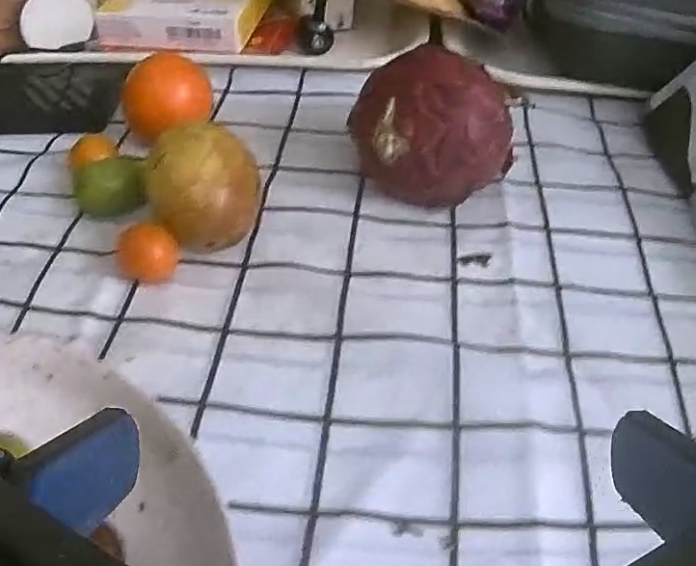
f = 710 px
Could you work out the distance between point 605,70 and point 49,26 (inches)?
Around 14.6 inches.
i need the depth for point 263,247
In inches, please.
Around 13.1 inches.
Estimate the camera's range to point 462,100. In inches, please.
Around 12.4 inches.
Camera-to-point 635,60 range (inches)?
Around 15.7 inches.
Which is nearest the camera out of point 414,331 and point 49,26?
Point 414,331.
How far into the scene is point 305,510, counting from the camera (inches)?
Around 9.2 inches.
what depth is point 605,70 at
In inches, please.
Around 16.2 inches.
